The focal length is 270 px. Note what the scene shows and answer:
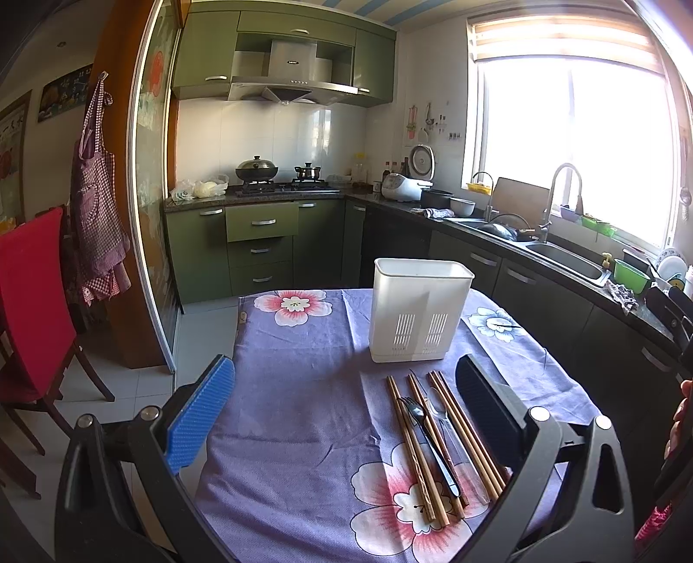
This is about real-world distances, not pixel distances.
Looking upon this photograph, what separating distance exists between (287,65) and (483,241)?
184.7 cm

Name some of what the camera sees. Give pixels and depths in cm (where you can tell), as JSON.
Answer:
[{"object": "black fork", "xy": [426, 437], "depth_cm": 27.7}, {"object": "clear plastic spoon", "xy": [446, 426]}, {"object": "white slotted utensil holder", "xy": [417, 309], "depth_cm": 37.1}, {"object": "stove", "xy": [276, 186]}, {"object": "red chair", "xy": [30, 304]}, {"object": "purple floral cloth", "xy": [294, 389], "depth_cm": 35.4}]

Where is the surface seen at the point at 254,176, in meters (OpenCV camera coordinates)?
(-0.643, -0.765, 1.719)

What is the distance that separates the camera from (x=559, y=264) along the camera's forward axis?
2.330 feet

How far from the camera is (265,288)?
6.283 ft

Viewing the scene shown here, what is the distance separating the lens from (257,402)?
12.76 inches

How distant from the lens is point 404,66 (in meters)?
1.674

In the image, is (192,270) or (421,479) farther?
(192,270)

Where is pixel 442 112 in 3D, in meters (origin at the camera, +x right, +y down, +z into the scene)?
(0.720, -1.257, 1.567)

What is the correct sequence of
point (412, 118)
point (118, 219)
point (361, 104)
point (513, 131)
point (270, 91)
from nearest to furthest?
point (118, 219) < point (513, 131) < point (270, 91) < point (412, 118) < point (361, 104)

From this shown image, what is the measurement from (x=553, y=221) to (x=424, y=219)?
736 millimetres

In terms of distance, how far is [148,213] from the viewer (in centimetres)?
109.0

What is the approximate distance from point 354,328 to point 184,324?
1.590 metres

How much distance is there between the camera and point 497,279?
0.901 meters

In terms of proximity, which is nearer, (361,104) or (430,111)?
(430,111)

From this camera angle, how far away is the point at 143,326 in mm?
1054

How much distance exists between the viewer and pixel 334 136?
7.239 feet

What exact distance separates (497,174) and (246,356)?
177.2 centimetres
